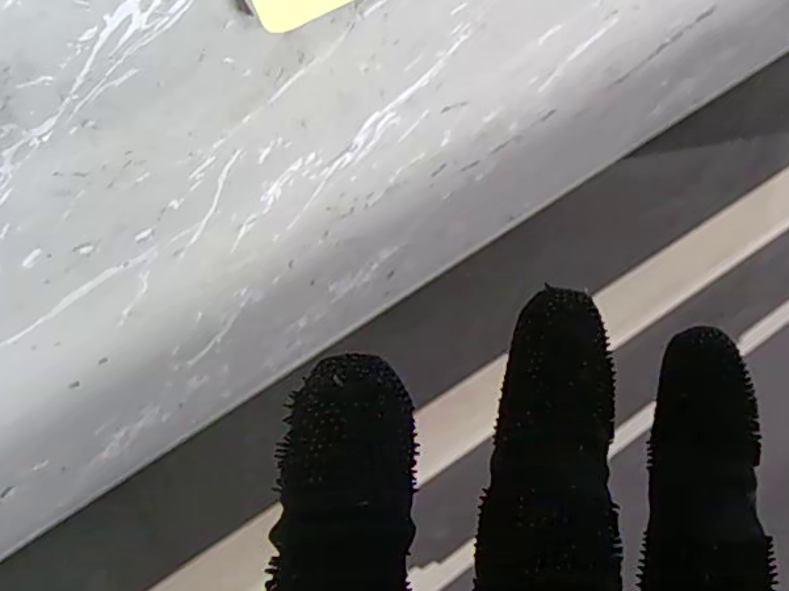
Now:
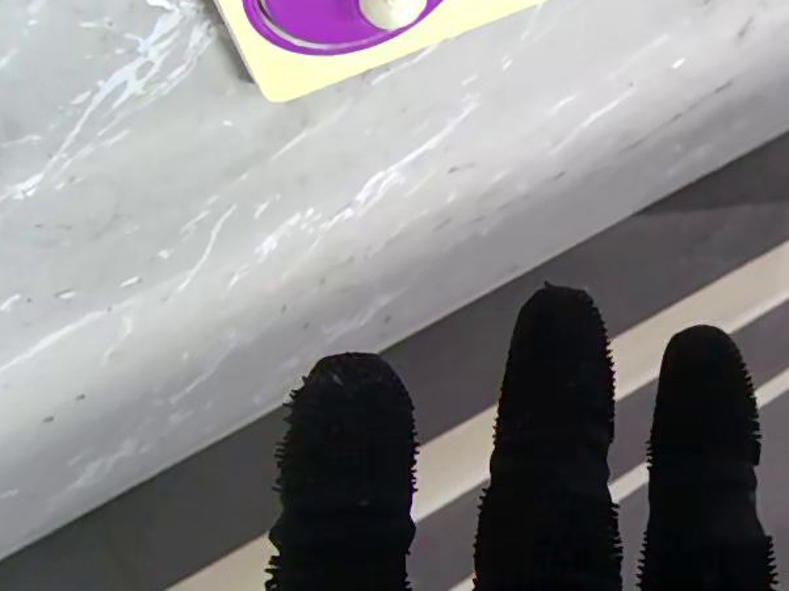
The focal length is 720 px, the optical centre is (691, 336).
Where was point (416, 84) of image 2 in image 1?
[408, 15]
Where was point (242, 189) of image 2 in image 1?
[245, 133]
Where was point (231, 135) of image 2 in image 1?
[233, 73]
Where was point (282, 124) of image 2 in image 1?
[281, 59]
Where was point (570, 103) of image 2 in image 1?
[557, 33]
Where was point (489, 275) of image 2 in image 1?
[486, 225]
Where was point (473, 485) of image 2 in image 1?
[488, 434]
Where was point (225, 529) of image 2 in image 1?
[251, 493]
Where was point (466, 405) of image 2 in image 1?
[475, 356]
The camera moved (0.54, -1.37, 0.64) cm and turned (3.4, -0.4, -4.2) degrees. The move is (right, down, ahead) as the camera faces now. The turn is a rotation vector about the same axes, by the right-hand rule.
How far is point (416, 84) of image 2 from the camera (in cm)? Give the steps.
Match in image 1: (408, 15)
Lens distortion: small
Corrected for the turn = (408, 15) rotated by (-3.4, 0.4, 4.2) degrees = (443, 47)
Parallax in y = 47 - 84 = -37 px
Pixels from centre = 47 - 336 = -289 px
Depth = (focal length * move down - pixels from centre * move ahead) / parallax = (720 * (-1.37) - (-289) * 0.64) / (-37) = (-986.4 - (-184.96)) / (-37) = -801.44 / (-37) = 21.7 cm
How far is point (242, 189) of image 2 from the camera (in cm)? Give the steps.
Match in image 1: (245, 133)
Lens distortion: small
Corrected for the turn = (245, 133) rotated by (-3.4, 0.4, 4.2) degrees = (273, 148)
Parallax in y = 148 - 189 = -41 px
Pixels from centre = 148 - 336 = -188 px
Depth = (focal length * move down - pixels from centre * move ahead) / parallax = (720 * (-1.37) - (-188) * 0.64) / (-41) = (-986.4 - (-120.32)) / (-41) = -866.08 / (-41) = 21.1 cm
